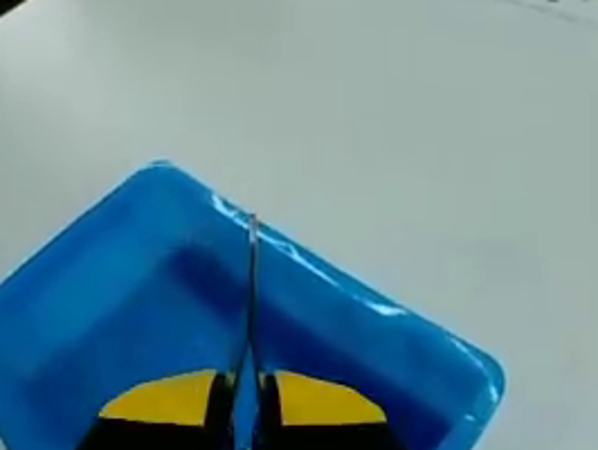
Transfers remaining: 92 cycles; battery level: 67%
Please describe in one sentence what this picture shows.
The picture shows a blue tray resting on a pale surface, with black and yellow gripper parts and thin metal prongs in front of it.
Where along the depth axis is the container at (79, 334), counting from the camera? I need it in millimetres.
203 millimetres
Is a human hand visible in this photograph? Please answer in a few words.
No, none is visible.
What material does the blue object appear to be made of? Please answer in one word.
Plastic
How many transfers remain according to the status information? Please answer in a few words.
92 cycles
